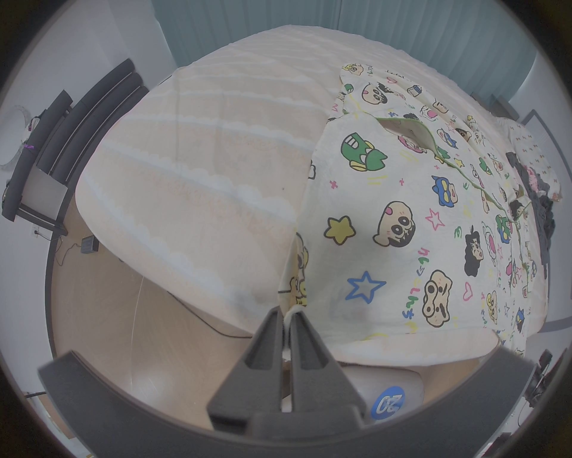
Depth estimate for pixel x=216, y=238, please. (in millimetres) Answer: 116 mm
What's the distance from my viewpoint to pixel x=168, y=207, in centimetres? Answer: 12.4 cm
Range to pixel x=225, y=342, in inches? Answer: 17.9 in
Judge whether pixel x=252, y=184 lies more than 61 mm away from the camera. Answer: Yep
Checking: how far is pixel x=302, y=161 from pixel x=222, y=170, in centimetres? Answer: 7.7 cm
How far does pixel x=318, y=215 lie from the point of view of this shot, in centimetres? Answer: 10.5 cm
